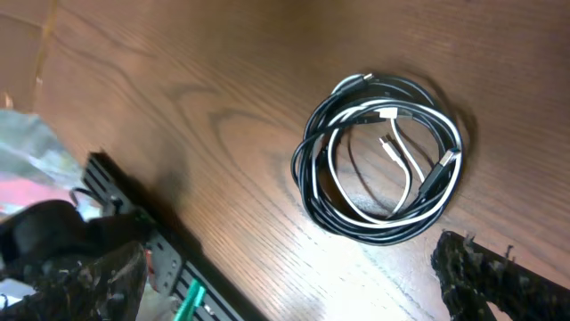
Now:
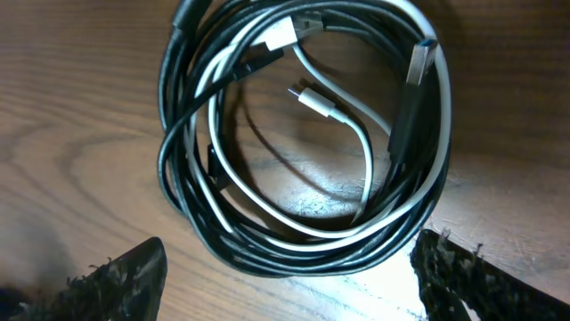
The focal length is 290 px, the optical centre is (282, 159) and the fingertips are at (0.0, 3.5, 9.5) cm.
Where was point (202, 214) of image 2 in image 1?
[306, 185]
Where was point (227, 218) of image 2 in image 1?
[317, 192]
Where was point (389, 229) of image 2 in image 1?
[402, 229]
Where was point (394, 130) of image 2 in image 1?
[425, 181]
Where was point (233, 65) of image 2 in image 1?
[357, 116]
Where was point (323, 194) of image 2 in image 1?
[373, 199]
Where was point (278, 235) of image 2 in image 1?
[339, 210]
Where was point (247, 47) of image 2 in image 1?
[370, 111]
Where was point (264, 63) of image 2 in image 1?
[374, 121]
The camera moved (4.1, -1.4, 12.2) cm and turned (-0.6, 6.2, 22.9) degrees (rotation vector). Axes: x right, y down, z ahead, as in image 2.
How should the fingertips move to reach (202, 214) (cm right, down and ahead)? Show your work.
Match in image 1: (306, 185)
Lens distortion: small
Without the rotation = (306, 185) rotated by (0.6, -6.2, -22.9) degrees = (283, 177)
Disparity in x = 283 - 202 = 81 px
Pixels from centre = 283 - 282 = 1 px
Depth = (focal length · move right - pixels from centre · move ahead) / disparity = (290 · 4.1 - 1 · 12.2) / 81 = (1189 - 12.2) / 81 = 1176.8 / 81 = 14.5 cm
Right of the camera = (x - centre x) · depth / focal length = (202 - 282) · 14.5 / 290 = -4.0 cm
Down from the camera = (y - centre y) · depth / focal length = (214 - 159) · 14.5 / 290 = 2.8 cm
From the fingertips = (right, down, depth) - fingertips = (-4.0, 2.8, 14.5) - (0.0, 3.5, 9.5) = (-4.0, -0.7, 5.0) cm
Is that point where the fingertips would close? no
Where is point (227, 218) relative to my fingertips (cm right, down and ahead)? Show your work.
Match in image 1: (317, 192)
Lens distortion: small
Without the rotation = (317, 192) rotated by (0.6, -6.2, -22.9) degrees = (296, 179)
Disparity in x = 296 - 227 = 69 px
Pixels from centre = 296 - 282 = 14 px
Depth = (focal length · move right - pixels from centre · move ahead) / disparity = (290 · 4.1 - 14 · 12.2) / 69 = (1189 - 170.8) / 69 = 1018.2 / 69 = 14.8 cm
Right of the camera = (x - centre x) · depth / focal length = (227 - 282) · 14.8 / 290 = -2.8 cm
Down from the camera = (y - centre y) · depth / focal length = (218 - 159) · 14.8 / 290 = 3.0 cm
From the fingertips = (right, down, depth) - fingertips = (-2.8, 3.0, 14.8) - (0.0, 3.5, 9.5) = (-2.8, -0.5, 5.3) cm
Is that point where the fingertips would close? no
